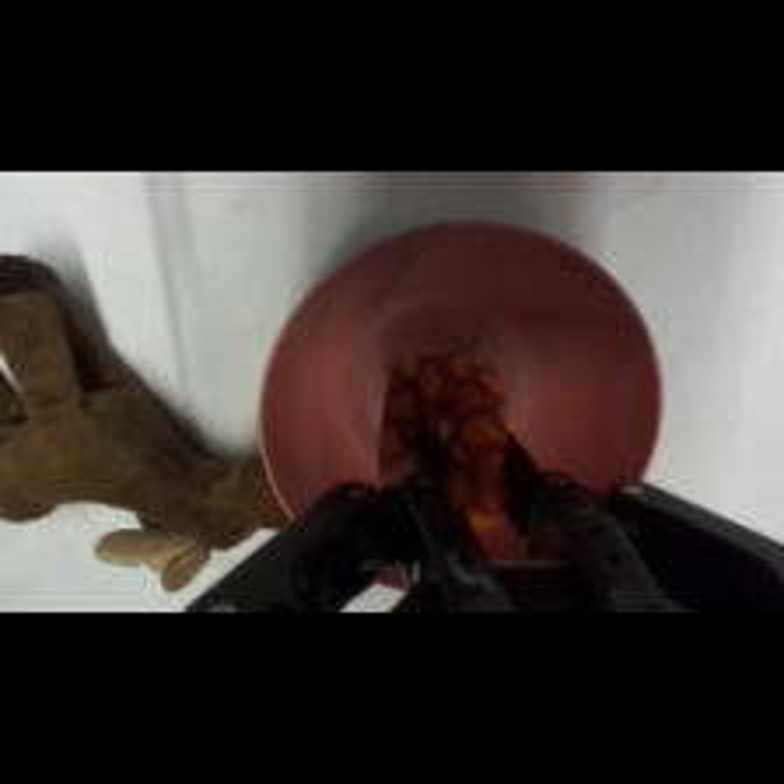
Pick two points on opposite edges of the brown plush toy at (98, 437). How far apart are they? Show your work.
Real size: about 9.5 cm
Opposite edges: (25, 519), (145, 386)
Size in the image = sqrt((145 - 25)^2 + (519 - 386)^2) = 179 px
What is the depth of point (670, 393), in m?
0.246
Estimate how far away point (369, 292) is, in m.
0.198
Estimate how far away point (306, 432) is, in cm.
21.5
